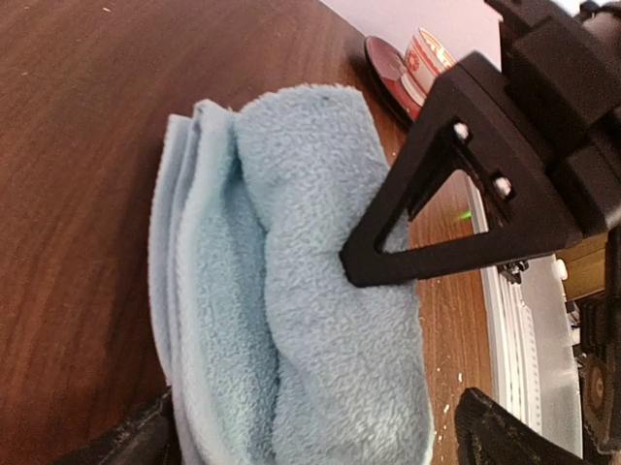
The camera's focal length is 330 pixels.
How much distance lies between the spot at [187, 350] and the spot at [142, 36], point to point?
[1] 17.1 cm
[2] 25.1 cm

[1] 17.1 cm

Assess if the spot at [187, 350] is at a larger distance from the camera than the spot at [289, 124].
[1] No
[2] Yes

[1] No

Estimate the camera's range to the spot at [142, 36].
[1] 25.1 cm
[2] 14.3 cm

[2] 14.3 cm

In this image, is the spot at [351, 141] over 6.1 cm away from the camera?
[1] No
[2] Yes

[2] Yes

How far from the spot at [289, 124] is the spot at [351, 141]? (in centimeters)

2.4 cm

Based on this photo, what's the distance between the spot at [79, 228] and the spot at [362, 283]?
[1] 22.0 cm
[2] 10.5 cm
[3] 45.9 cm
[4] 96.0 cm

[2] 10.5 cm

